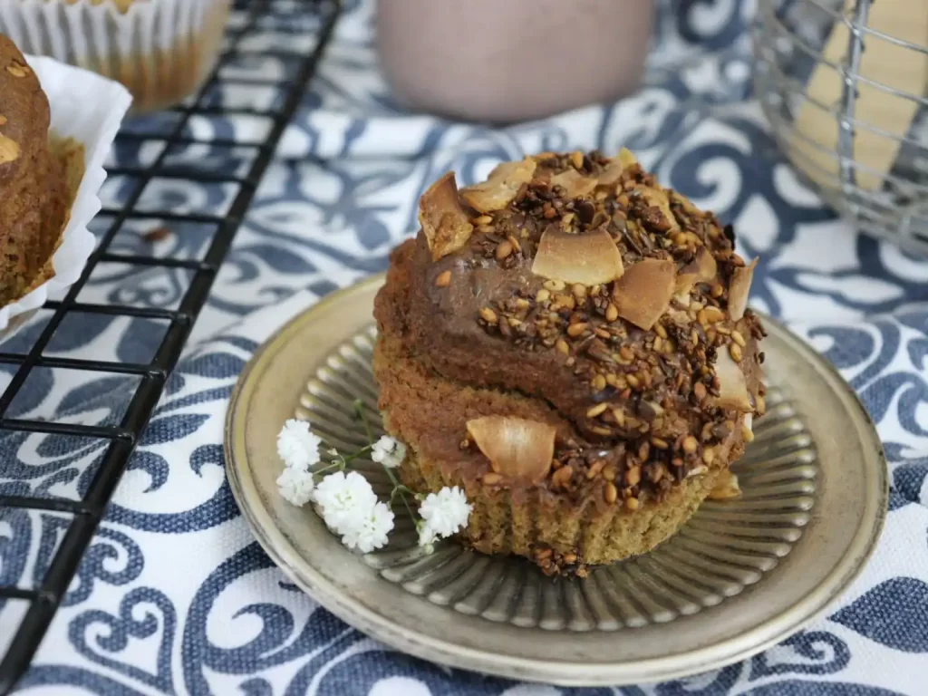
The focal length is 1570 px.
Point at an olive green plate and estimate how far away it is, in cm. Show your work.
Pixel: (615, 605)
Opposite edges: (235, 494), (865, 558)
Span in pixels = √((865 − 235)² + (558 − 494)²) = 633 px
True span ≈ 12.2 cm
Distance = focal length × true span / span in pixels = 1570 × 12.2 / 633 = 30.3 cm
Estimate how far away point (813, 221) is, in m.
0.440
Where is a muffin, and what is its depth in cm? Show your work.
Pixel: (567, 358)
Opposite edges: (523, 161), (619, 558)
Span in pixels = √((619 − 523)² + (558 − 161)²) = 408 px
True span ≈ 7.8 cm
Distance = focal length × true span / span in pixels = 1570 × 7.8 / 408 = 30.0 cm
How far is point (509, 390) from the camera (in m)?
0.303
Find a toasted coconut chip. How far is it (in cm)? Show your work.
Pixel: (578, 257)
Opposite edges: (535, 256), (621, 260)
Span in pixels = √((621 − 535)² + (260 − 256)²) = 86 px
True span ≈ 1.7 cm
Distance = focal length × true span / span in pixels = 1570 × 1.7 / 86 = 31.0 cm
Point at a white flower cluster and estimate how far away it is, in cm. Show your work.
Pixel: (357, 492)
Opposite edges: (277, 453), (458, 531)
Span in pixels = √((458 − 277)² + (531 − 453)²) = 197 px
True span ≈ 3.7 cm
Distance = focal length × true span / span in pixels = 1570 × 3.7 / 197 = 29.5 cm
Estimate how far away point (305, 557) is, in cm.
28.9
